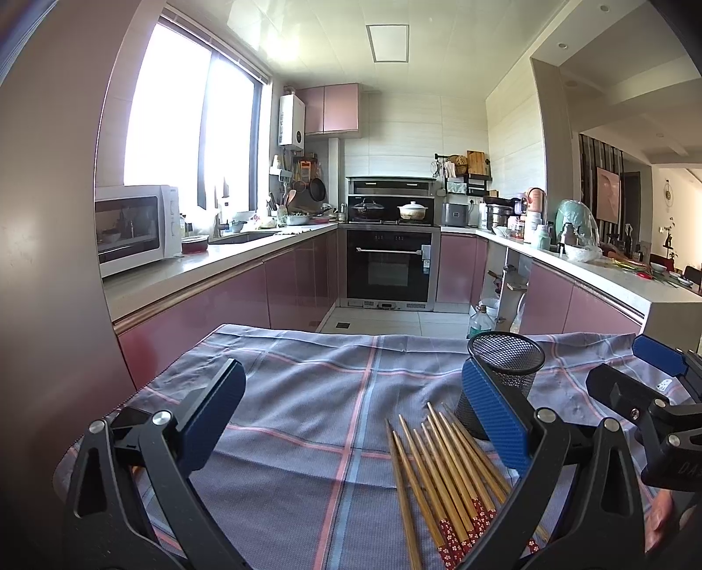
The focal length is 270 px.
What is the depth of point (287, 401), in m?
0.301
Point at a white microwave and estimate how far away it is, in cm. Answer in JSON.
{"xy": [137, 220], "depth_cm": 59.0}
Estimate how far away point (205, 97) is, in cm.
127.4
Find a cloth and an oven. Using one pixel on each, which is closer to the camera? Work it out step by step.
Cloth: pixel (296, 479), depth ≈ 19.1 cm
Oven: pixel (388, 264), depth ≈ 241.1 cm
Compare the depths: 19.1 < 241.1
Closer to the camera: cloth
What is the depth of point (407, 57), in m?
1.636
